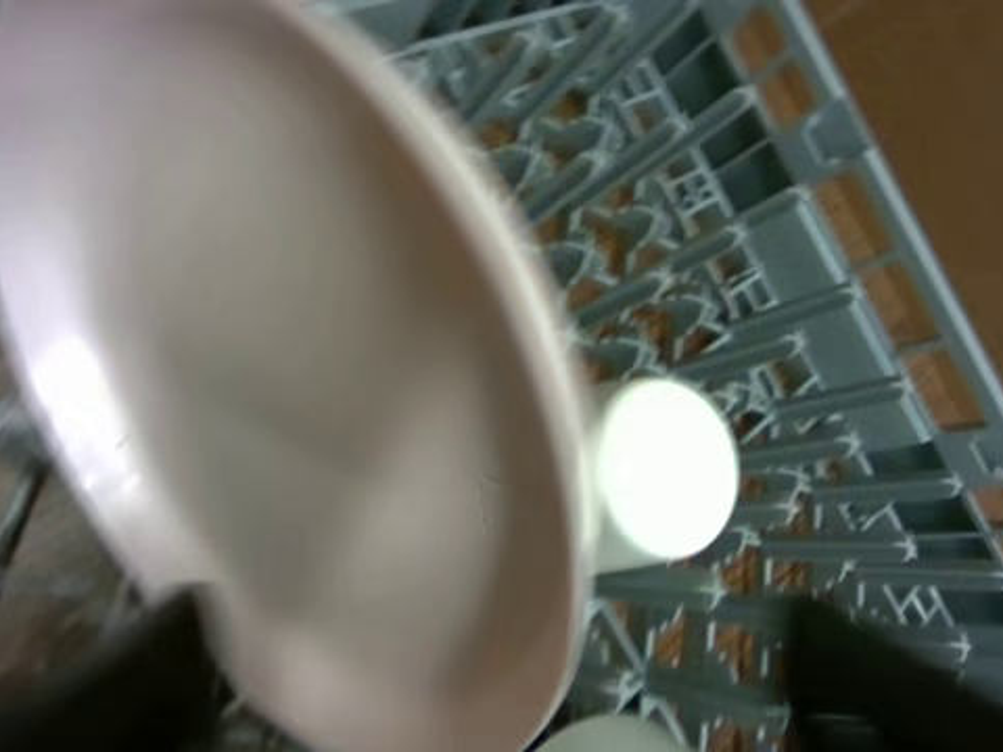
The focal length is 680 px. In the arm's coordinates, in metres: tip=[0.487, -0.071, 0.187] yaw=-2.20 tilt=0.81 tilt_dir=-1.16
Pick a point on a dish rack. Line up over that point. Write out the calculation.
Dish rack: pixel (673, 69)
Spot straight below the gripper: (261, 572)
Gap right in the picture ≈ 0.200 m
Gap up in the picture ≈ 0.276 m
Picture right, in the arm's axes = (cos(yaw), sin(yaw)) = (cos(-2.20), sin(-2.20)) = (-0.589, -0.808)
Picture up, in the arm's axes = (-sin(yaw), cos(yaw)) = (0.808, -0.589)
Move = gap right · picture right + gap up · picture up = 0.200 · (-0.589, -0.808) + 0.276 · (0.808, -0.589) = (0.105, -0.324) m
New position = tip + move = (0.487, -0.071) + (0.105, -0.324) = (0.592, -0.395) m
Length of the move = √(0.105² + (-0.324)²) = 0.341 m
Lined up already (within 0.02 m)? 0.341 ≥ 0.02, so no
